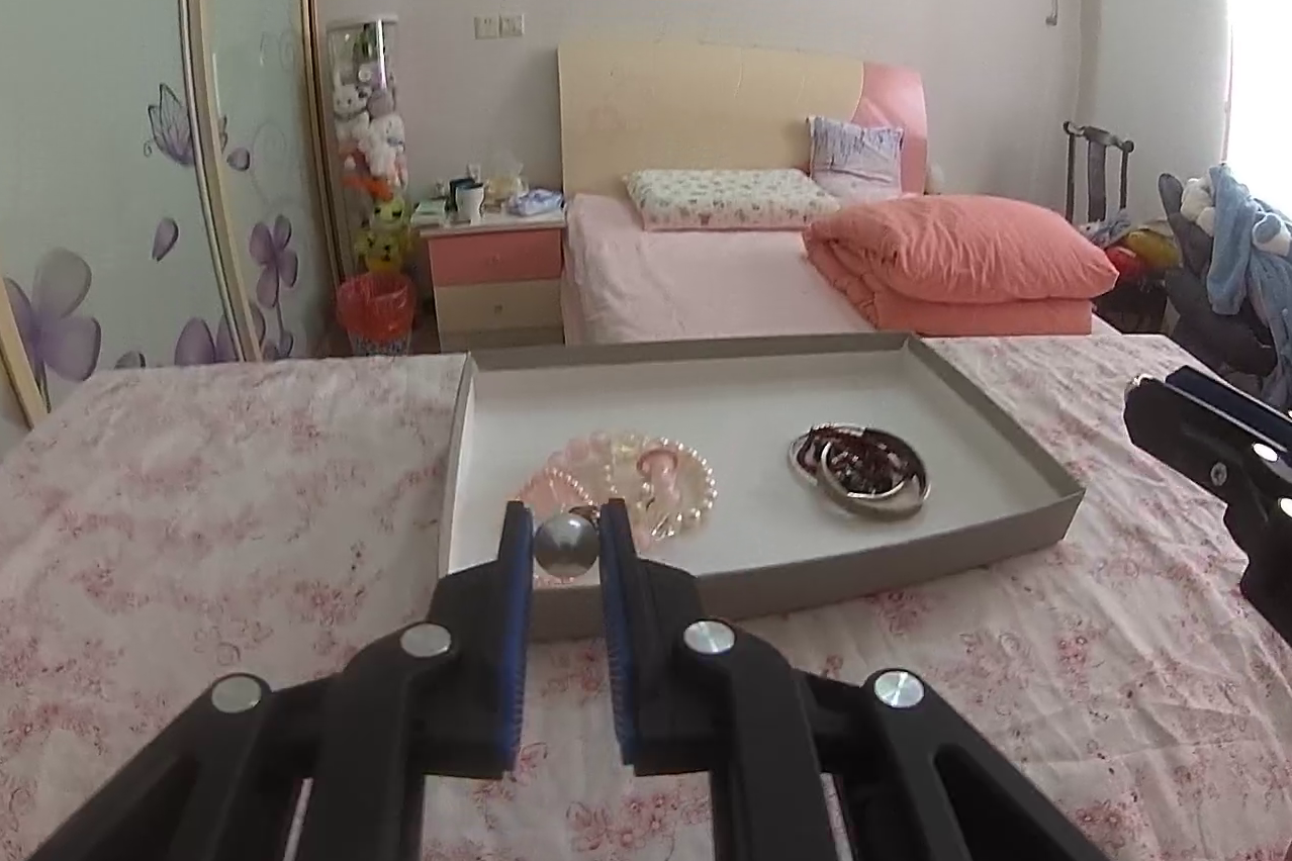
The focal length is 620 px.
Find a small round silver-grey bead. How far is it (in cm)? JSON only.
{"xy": [566, 552], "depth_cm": 12.4}
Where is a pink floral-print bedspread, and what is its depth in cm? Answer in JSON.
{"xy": [165, 519], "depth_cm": 30.1}
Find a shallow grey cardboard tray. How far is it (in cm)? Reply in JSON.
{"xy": [1009, 535], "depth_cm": 24.0}
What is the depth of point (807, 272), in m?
1.53
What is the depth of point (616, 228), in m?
1.86
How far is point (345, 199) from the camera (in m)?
2.02
